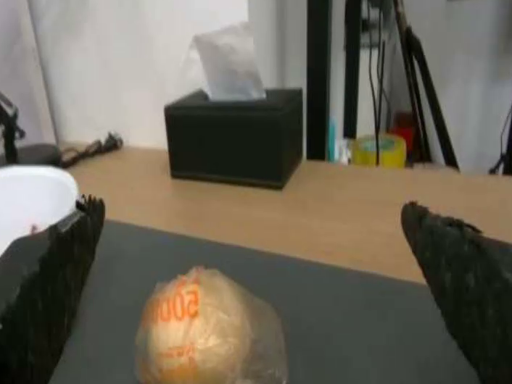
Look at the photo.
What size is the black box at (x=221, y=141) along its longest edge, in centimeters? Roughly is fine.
22
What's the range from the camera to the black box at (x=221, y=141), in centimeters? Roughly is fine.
55
